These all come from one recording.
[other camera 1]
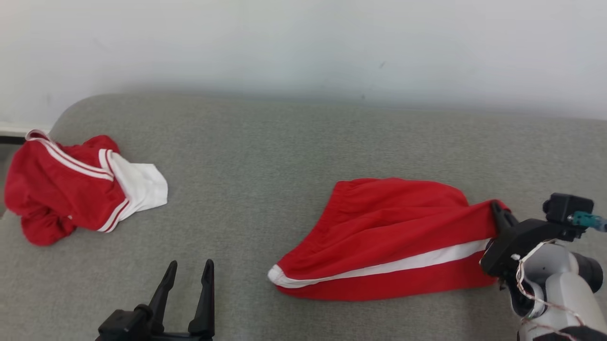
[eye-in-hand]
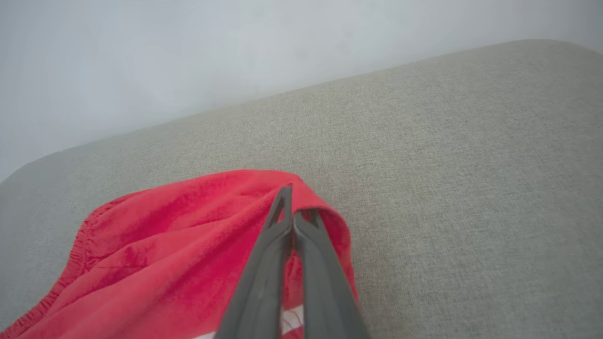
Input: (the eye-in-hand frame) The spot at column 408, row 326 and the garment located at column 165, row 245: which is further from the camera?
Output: the garment located at column 165, row 245
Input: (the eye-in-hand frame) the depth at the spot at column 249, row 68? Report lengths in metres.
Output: approx. 0.452 meters
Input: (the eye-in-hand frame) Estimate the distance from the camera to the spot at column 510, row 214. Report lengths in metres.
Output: approx. 0.159 meters
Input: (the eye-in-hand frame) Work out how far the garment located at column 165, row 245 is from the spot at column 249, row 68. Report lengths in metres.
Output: approx. 0.390 meters
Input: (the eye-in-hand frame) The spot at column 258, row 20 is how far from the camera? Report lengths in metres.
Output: approx. 0.389 meters
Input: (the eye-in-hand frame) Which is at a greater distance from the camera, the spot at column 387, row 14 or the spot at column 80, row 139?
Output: the spot at column 80, row 139
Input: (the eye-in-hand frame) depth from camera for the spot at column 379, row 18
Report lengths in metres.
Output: approx. 0.386 meters
